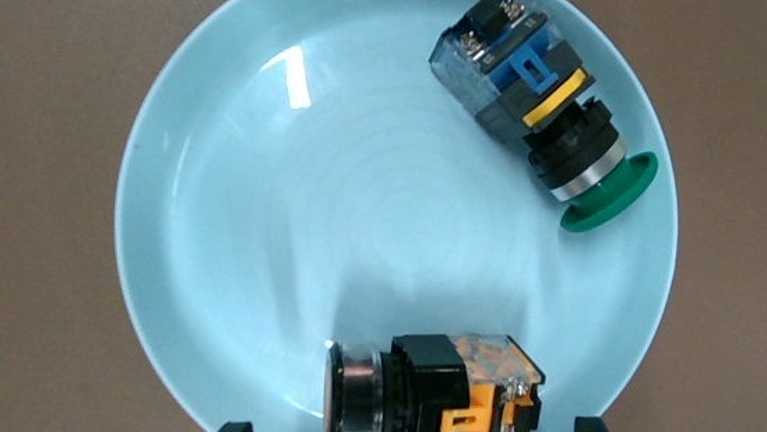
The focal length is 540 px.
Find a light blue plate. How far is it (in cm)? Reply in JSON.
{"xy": [315, 199], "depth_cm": 19.1}
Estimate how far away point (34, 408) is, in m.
0.187
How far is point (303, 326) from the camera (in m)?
0.194
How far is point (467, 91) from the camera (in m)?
0.179
